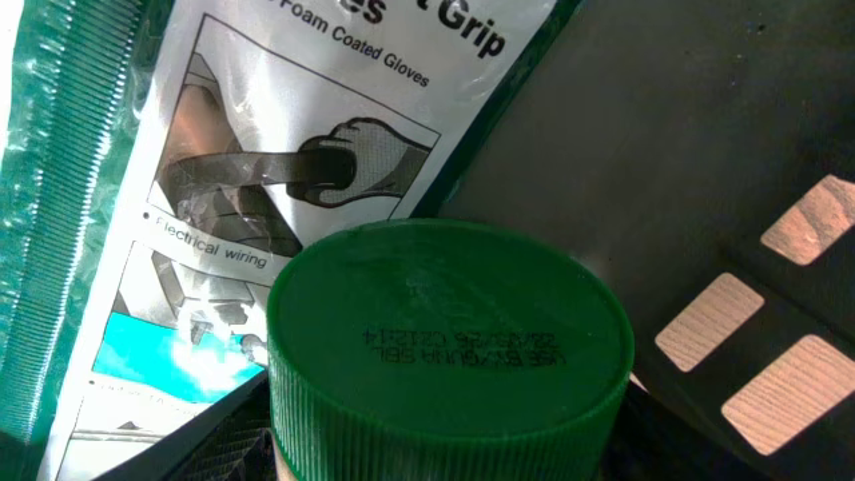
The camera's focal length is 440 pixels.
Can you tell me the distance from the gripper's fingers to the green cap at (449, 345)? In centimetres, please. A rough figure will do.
3 centimetres

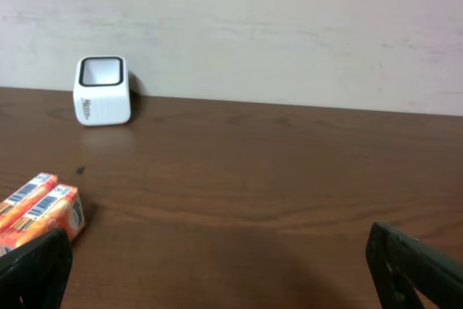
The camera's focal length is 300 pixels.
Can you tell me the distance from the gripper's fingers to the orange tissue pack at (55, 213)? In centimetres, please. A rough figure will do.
22 centimetres

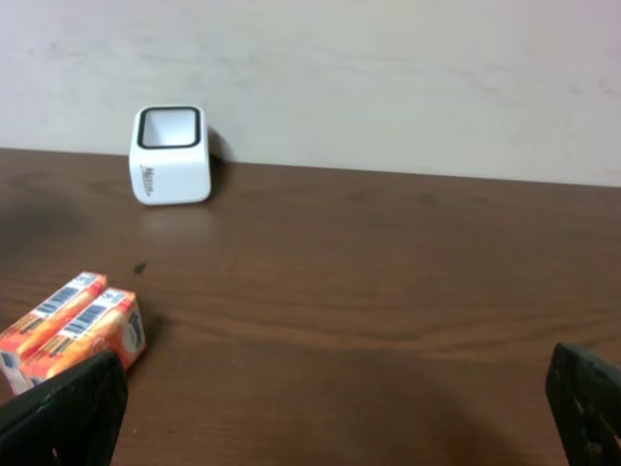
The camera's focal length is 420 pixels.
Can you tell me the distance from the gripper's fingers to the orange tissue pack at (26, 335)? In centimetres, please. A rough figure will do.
24 centimetres

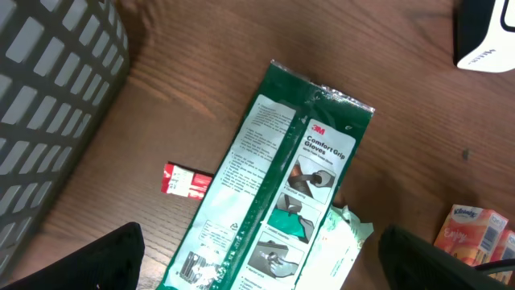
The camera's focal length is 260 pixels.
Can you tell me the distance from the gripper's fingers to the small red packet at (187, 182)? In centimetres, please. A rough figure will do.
22 centimetres

